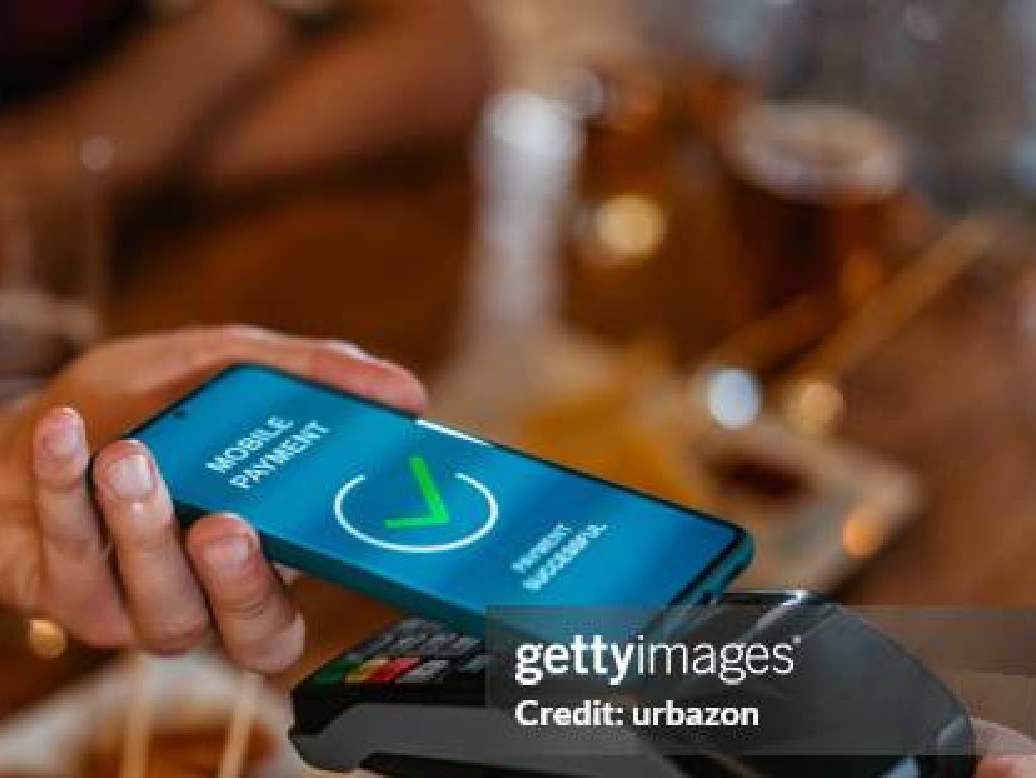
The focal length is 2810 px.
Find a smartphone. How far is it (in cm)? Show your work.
Location: (426, 506)
Endpoints: (136, 431), (726, 581)
Size in the image = √((726 − 136)² + (581 − 431)²) = 609 px
Real size ≈ 14.8 cm
Depth = focal length × real size / size in the image = 2810 × 14.8 / 609 = 68.3 cm
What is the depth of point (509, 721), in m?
0.663
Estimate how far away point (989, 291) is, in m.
1.154
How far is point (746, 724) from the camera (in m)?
0.644
